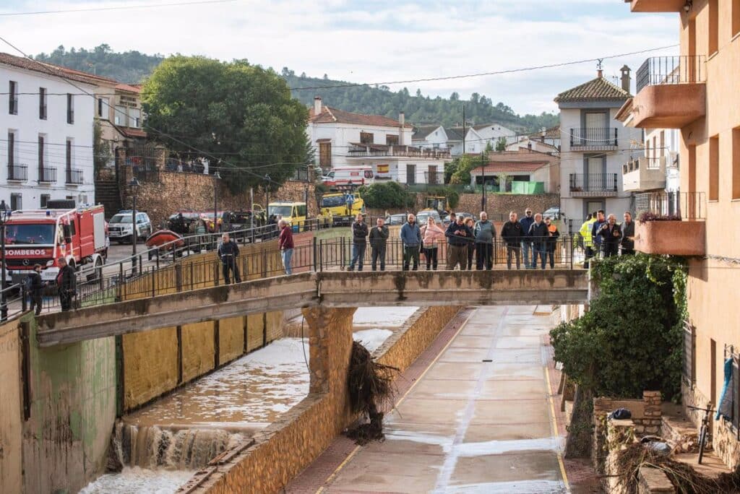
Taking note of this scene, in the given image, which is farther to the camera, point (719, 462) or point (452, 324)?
point (452, 324)

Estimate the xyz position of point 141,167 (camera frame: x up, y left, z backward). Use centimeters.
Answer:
(472, 1365, -6112)

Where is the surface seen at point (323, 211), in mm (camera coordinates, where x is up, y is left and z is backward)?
(2291, 3047, -66938)

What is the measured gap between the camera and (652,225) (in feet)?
62.4

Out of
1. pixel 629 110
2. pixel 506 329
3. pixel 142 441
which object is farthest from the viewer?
pixel 506 329

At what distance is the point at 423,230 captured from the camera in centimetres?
2850

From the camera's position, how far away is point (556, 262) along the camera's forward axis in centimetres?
2620

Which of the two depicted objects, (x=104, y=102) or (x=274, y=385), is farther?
(x=104, y=102)

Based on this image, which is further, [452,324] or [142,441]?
[452,324]

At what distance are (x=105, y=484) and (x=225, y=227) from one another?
2436 cm

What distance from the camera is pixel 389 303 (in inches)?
967

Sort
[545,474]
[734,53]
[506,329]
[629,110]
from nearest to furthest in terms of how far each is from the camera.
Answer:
[734,53], [545,474], [629,110], [506,329]

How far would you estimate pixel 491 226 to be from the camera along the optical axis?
24.7 m

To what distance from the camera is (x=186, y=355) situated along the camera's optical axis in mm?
36562

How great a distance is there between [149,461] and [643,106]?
17.1 metres

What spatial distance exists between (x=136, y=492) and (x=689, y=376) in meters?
14.4

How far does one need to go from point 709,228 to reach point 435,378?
17586 mm

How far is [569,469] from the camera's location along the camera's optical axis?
72.2 ft

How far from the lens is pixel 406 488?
20.9 meters

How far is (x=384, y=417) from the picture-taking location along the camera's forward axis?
28.0 metres

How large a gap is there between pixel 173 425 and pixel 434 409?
24.8ft

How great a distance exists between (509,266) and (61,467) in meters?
12.1

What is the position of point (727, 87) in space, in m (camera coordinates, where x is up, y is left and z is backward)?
(2.63, -5.89, -16.88)
